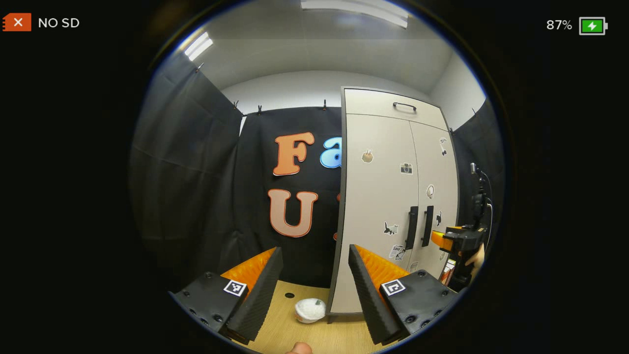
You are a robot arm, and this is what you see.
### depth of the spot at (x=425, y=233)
0.360 meters

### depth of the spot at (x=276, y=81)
1.763 meters

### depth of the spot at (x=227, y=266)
1.014 meters

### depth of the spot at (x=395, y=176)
0.428 meters

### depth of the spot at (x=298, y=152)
1.122 meters

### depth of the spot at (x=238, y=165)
1.272 meters

